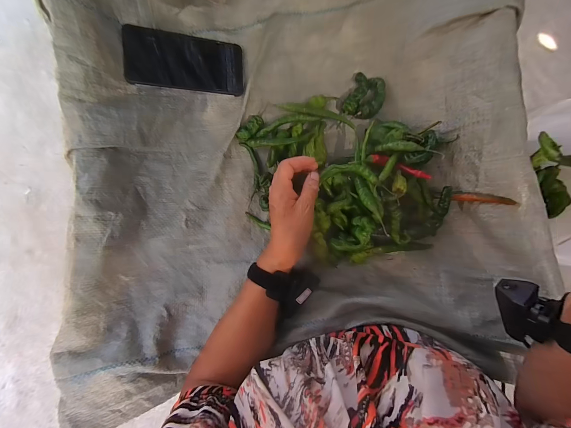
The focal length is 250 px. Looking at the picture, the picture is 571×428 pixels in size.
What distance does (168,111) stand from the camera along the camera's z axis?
39.2 cm

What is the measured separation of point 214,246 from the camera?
0.41m

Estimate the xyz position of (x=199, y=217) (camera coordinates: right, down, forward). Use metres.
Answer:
(-0.140, 0.006, 0.415)

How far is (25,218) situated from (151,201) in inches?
33.56

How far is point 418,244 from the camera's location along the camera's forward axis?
0.38 meters

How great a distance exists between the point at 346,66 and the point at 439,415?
1.513 feet

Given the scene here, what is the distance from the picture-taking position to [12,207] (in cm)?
93.8

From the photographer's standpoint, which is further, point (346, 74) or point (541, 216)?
point (346, 74)

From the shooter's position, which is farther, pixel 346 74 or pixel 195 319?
pixel 346 74

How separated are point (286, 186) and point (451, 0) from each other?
326 millimetres

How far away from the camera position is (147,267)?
1.289 feet

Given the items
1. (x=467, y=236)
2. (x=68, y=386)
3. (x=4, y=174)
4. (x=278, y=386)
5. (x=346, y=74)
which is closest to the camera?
(x=278, y=386)

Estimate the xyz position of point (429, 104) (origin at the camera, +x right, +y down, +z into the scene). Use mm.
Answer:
(221, -167, 390)

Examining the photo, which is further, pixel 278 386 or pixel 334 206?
pixel 334 206

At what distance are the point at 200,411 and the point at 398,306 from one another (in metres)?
0.28

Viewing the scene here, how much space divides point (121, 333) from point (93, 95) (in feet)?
1.07

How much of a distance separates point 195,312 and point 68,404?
0.567 feet

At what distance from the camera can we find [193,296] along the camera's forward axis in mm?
393

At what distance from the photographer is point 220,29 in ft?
1.37

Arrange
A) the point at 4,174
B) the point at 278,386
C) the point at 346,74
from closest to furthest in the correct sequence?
the point at 278,386
the point at 346,74
the point at 4,174

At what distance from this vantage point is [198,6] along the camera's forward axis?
411 millimetres

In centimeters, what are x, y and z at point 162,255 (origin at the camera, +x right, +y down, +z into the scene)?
(-19.2, 6.5, 39.9)

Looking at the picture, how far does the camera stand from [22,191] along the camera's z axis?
3.074ft
